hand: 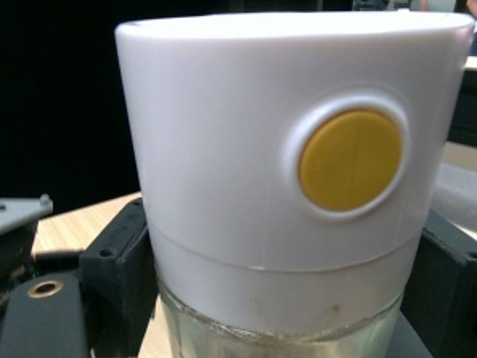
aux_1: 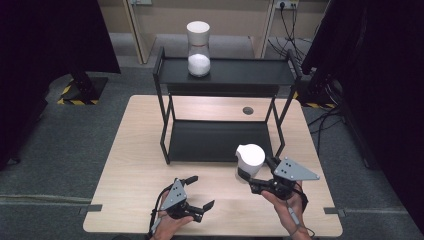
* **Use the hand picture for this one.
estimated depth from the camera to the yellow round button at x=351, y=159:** 2.1 inches.
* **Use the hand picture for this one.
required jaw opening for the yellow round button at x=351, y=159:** 0.7 inches.
